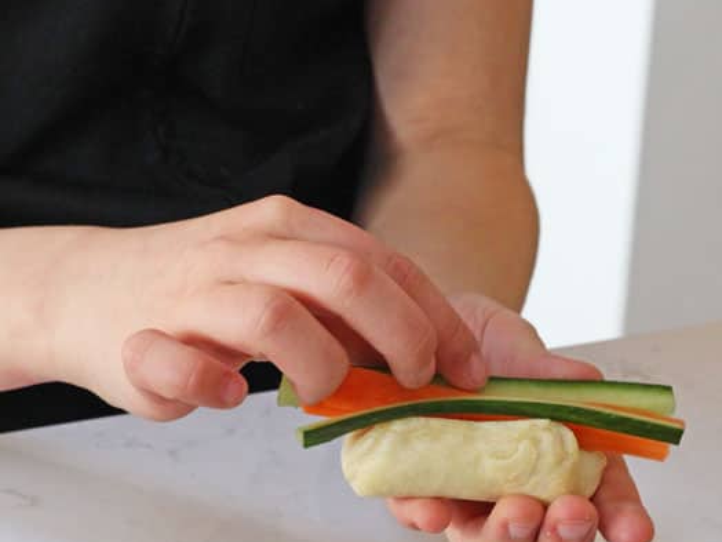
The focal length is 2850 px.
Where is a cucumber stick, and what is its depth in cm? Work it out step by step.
Location: (550, 392)
Endpoints: (280, 389), (673, 395)
Apparent span = sqrt((673 - 280)^2 + (395 - 389)^2) = 393 px
Physical span ≈ 11.5 cm
Distance from the camera = focal length * physical span / apparent span = 2850 * 11.5 / 393 = 83.4 cm
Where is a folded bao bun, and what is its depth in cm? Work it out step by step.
Location: (471, 458)
Endpoints: (342, 458), (602, 461)
Apparent span = sqrt((602 - 342)^2 + (461 - 458)^2) = 260 px
Physical span ≈ 7.5 cm
Distance from the camera = focal length * physical span / apparent span = 2850 * 7.5 / 260 = 82.2 cm
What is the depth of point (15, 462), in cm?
95.6
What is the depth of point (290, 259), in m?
0.79
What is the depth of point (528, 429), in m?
0.82
